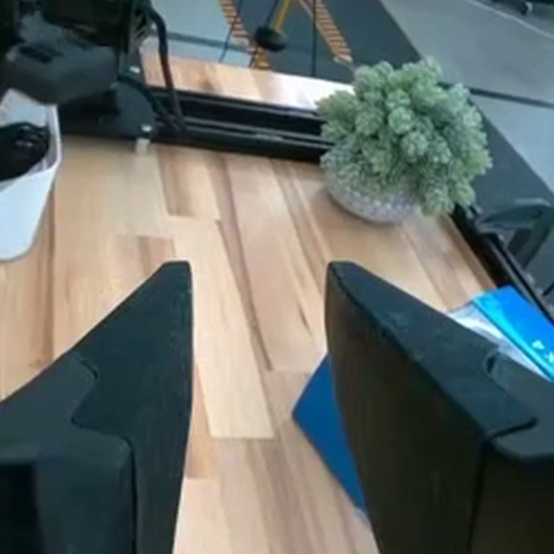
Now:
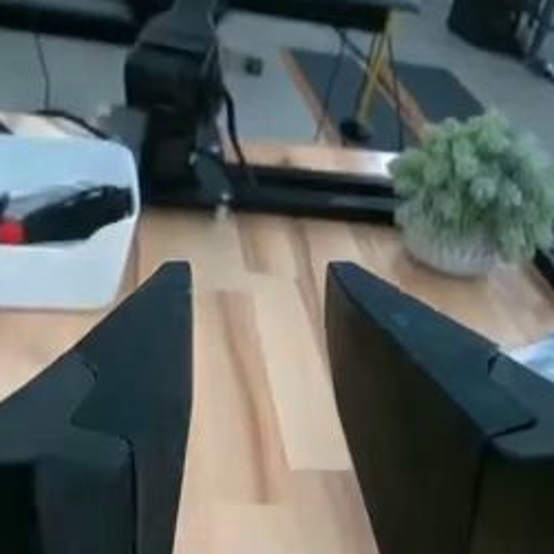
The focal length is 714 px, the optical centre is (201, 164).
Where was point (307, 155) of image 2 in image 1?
[229, 79]
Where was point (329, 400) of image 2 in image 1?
[251, 360]
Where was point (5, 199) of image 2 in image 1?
out of view
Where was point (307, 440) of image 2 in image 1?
[230, 404]
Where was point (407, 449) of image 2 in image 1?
on the gripper
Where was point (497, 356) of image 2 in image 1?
on the gripper
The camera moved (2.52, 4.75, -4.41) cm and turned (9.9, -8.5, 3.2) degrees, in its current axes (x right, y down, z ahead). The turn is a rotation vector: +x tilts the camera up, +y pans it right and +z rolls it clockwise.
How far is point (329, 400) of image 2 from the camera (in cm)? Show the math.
In image 1: (251, 360)
Lens distortion: small
Without the rotation = (251, 360) rotated by (-9.9, 8.5, -3.2) degrees = (382, 501)
Shift in y = 501 - 400 = 101 px
Pixels from centre = 501 - 164 = 337 px
Depth = (focal length * move down - pixels from centre * move ahead) / shift = (714 * 4.75 - 337 * (-4.41)) / 101 = (3391.5 - (-1486.17)) / 101 = 4877.67 / 101 = 48.3 cm
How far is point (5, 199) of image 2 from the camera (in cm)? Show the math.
In image 1: out of view, so can't triangulate
Depth by eye: about 56.9 cm
